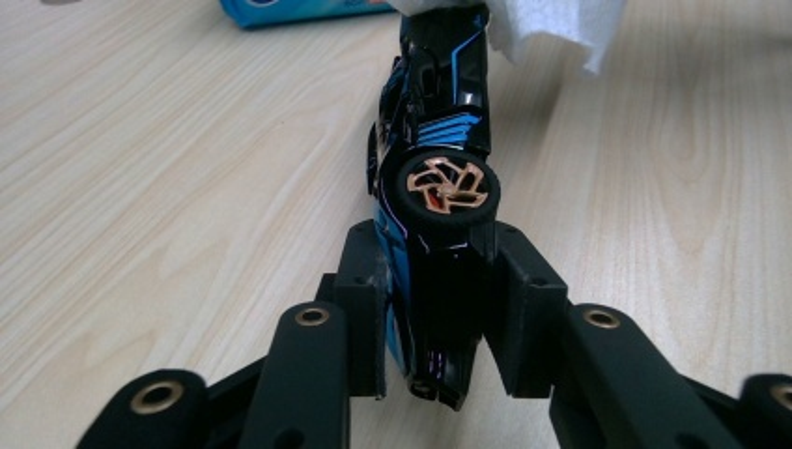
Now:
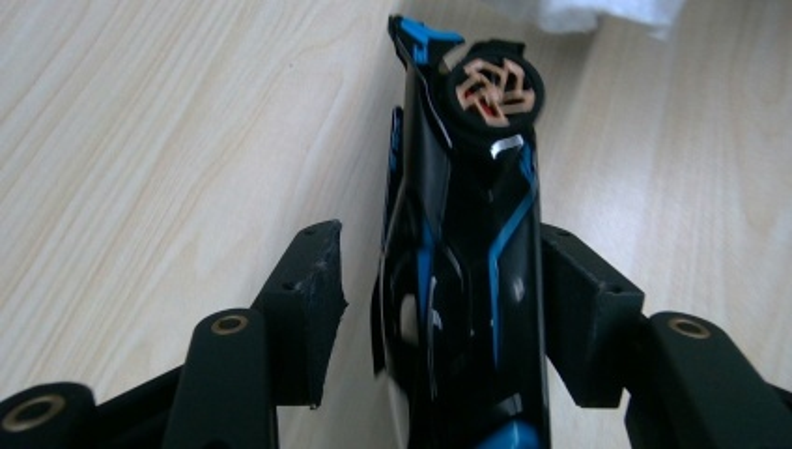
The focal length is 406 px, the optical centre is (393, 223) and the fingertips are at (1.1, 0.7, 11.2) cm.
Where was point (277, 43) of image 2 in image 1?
[274, 108]
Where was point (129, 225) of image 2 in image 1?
[109, 232]
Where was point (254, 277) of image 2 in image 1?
[214, 280]
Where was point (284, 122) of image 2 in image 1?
[269, 160]
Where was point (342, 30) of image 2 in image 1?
[329, 102]
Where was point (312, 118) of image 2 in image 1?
[294, 158]
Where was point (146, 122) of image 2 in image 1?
[150, 157]
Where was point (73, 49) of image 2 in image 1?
[107, 107]
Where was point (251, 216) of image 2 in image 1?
[222, 229]
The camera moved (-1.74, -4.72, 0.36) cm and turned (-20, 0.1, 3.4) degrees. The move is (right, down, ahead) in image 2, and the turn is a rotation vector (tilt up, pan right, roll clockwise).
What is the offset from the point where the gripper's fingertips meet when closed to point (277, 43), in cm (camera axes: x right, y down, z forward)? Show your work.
In image 1: (274, 108)
Lens distortion: small
Corrected for the turn = (274, 108) rotated by (20, -0.1, -3.4) degrees = (239, -61)
Disparity in y = -61 - 43 = -104 px
Pixels from centre = -61 - 223 = -284 px
Depth = (focal length * move down - pixels from centre * move ahead) / disparity = (406 * (-4.72) - (-284) * 0.36) / (-104) = (-1916.32 - (-102.24)) / (-104) = -1814.08 / (-104) = 17.4 cm
Right of the camera = (x - centre x) * depth / focal length = (277 - 393) * 17.4 / 406 = -5.0 cm
Down from the camera = (y - centre y) * depth / focal length = (43 - 223) * 17.4 / 406 = -7.7 cm
From the fingertips = (right, down, depth) - fingertips = (-5.0, -7.7, 17.4) - (1.1, 0.7, 11.2) = (-6.1, -8.4, 6.2) cm
Between the fingers? no
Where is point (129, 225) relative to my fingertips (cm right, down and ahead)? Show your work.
In image 1: (109, 232)
Lens distortion: small
Corrected for the turn = (109, 232) rotated by (20, -0.1, -3.4) degrees = (91, 104)
Disparity in y = 104 - 225 = -121 px
Pixels from centre = 104 - 223 = -119 px
Depth = (focal length * move down - pixels from centre * move ahead) / disparity = (406 * (-4.72) - (-119) * 0.36) / (-121) = (-1916.32 - (-42.84)) / (-121) = -1873.48 / (-121) = 15.5 cm
Right of the camera = (x - centre x) * depth / focal length = (129 - 393) * 15.5 / 406 = -10.1 cm
Down from the camera = (y - centre y) * depth / focal length = (225 - 223) * 15.5 / 406 = 0.1 cm
From the fingertips = (right, down, depth) - fingertips = (-10.1, 0.1, 15.5) - (1.1, 0.7, 11.2) = (-11.2, -0.6, 4.3) cm
Between the fingers? no
